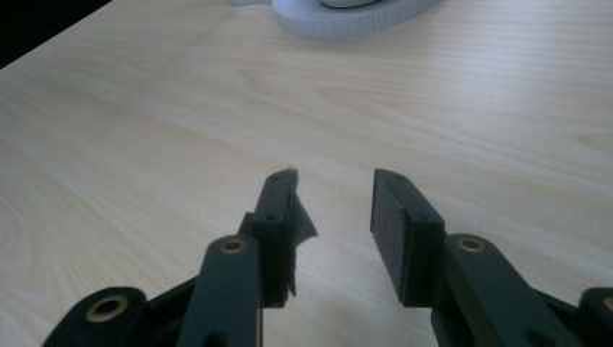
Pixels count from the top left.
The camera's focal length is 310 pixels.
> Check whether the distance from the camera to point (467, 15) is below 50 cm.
yes
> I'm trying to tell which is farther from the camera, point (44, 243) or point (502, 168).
point (44, 243)
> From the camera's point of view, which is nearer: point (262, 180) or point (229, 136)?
The nearer one is point (262, 180).
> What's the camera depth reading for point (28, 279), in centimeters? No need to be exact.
Point (28, 279) sits about 18 cm away.
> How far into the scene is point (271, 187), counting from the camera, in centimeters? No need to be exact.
Approximately 9 cm.
